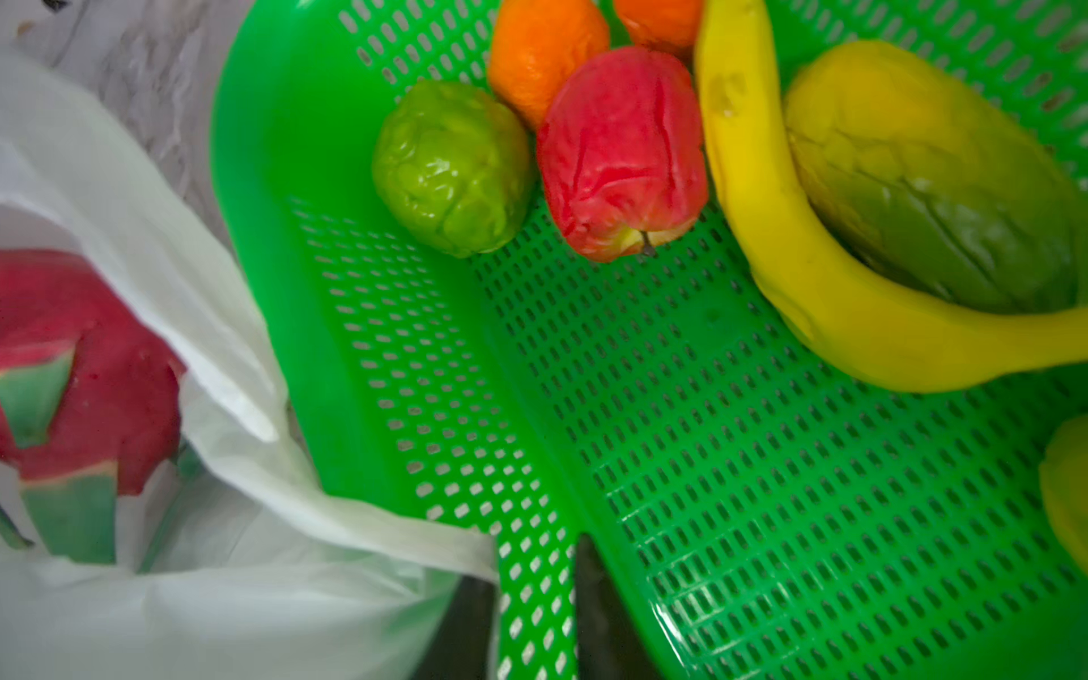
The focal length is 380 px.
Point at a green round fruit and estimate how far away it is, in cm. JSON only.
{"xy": [451, 152], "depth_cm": 14.9}
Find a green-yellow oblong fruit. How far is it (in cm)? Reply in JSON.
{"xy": [931, 182], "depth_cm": 12.2}
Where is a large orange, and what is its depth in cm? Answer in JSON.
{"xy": [549, 34], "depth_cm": 15.9}
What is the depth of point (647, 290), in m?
0.185
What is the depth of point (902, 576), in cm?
14.5
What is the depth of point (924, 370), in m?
0.124
